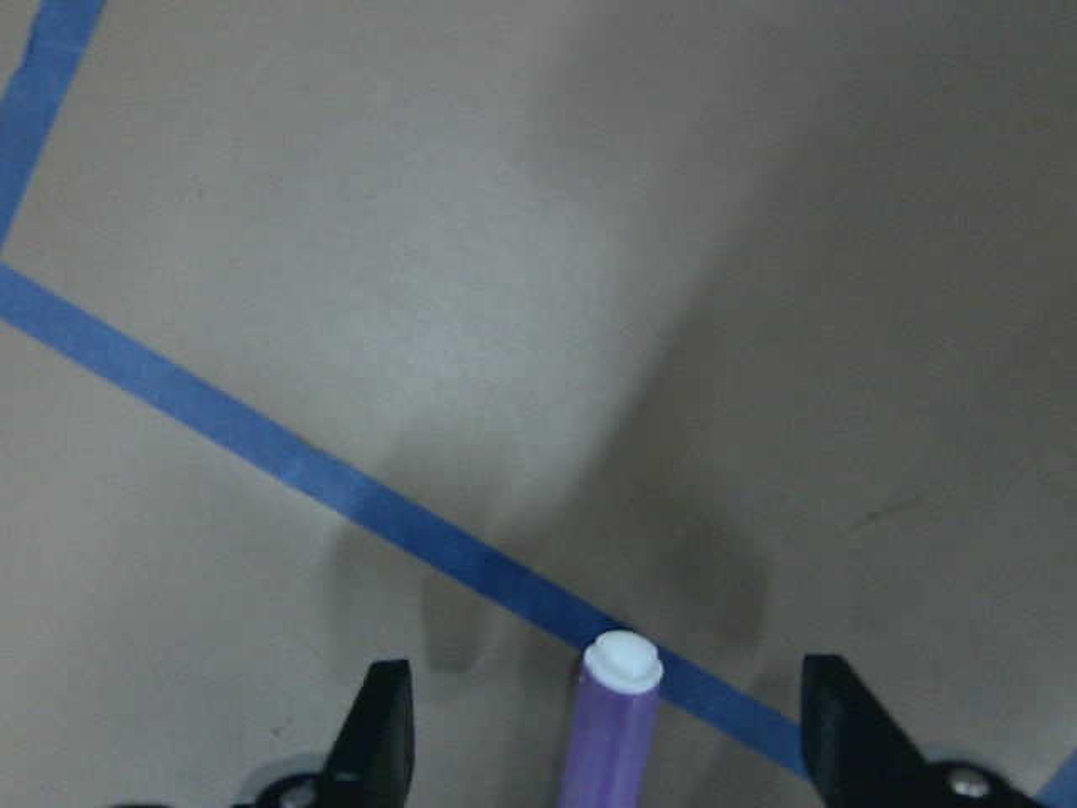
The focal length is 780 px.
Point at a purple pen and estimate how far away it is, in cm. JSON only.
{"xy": [615, 714], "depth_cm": 14.9}
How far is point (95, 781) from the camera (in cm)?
17.1
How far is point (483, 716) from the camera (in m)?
0.164
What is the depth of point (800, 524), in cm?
15.1
